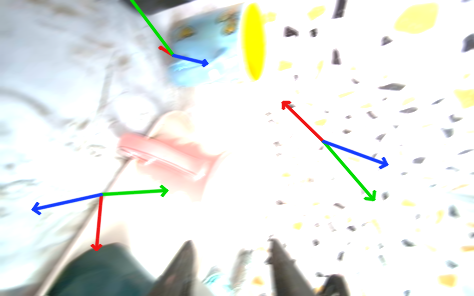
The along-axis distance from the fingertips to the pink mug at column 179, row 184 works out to 0.085 meters.
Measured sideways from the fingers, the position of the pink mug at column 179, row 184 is 0.056 meters left.
